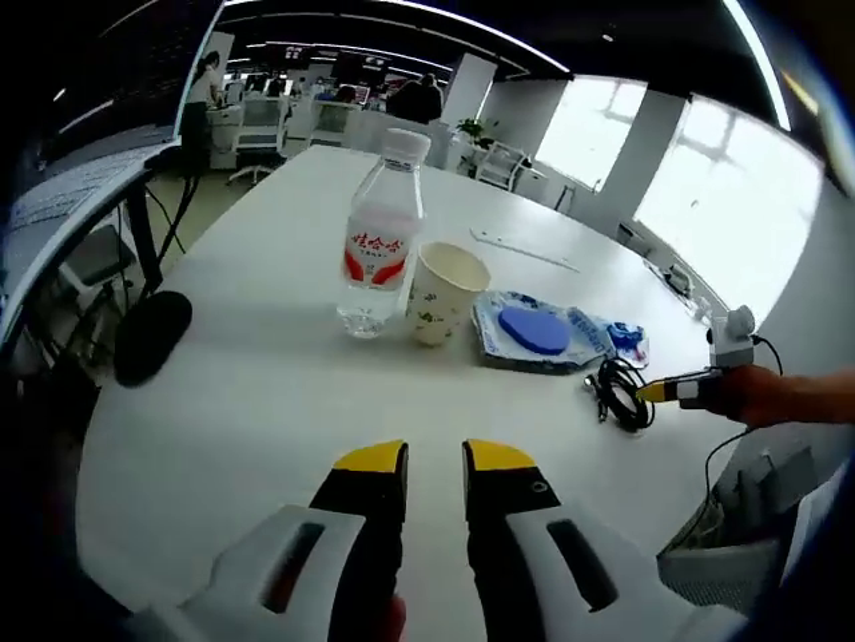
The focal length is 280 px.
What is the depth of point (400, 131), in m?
0.152
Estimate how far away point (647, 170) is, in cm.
198.6
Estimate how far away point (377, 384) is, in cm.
21.8
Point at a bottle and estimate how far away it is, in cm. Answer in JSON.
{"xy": [388, 213], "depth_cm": 17.6}
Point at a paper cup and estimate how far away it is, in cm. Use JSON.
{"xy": [432, 297], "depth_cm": 23.0}
